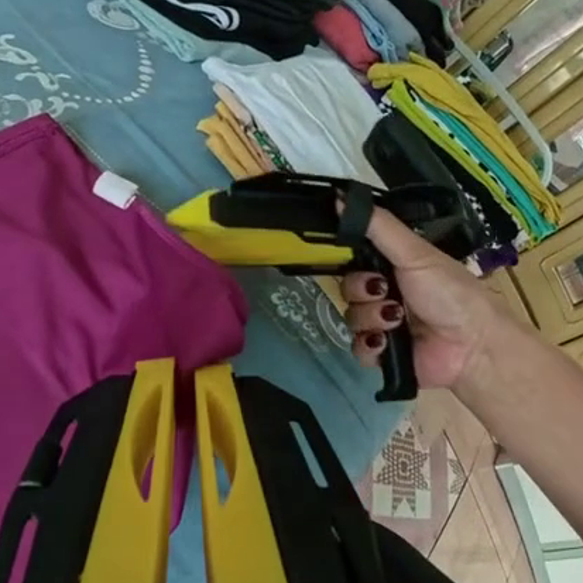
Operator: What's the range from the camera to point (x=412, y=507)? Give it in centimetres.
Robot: 158 cm
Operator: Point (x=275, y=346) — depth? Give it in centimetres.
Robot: 53 cm
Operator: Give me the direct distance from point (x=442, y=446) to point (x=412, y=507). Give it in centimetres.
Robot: 38 cm
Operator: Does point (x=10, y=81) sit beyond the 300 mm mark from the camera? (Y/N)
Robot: Y
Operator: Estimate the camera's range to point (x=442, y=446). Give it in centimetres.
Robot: 185 cm
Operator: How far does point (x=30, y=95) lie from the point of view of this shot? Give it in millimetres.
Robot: 499 mm
